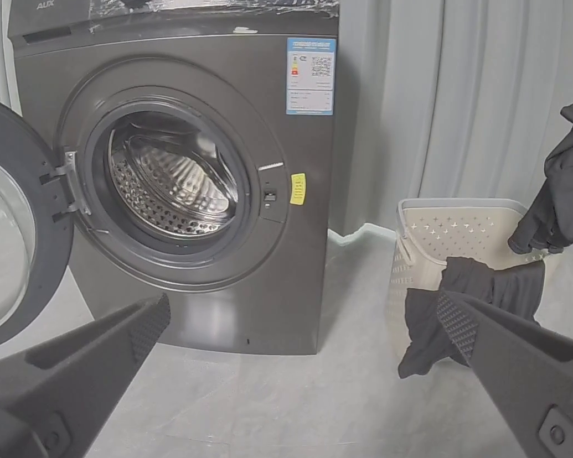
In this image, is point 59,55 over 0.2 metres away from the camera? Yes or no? yes
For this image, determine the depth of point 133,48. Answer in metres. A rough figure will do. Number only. 0.34
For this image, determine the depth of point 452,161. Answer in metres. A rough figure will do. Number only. 0.98
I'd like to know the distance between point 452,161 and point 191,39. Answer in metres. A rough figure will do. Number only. 1.02
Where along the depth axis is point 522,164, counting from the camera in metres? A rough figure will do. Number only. 0.98
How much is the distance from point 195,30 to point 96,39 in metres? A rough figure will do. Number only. 0.17
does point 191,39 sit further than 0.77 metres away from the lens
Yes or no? no
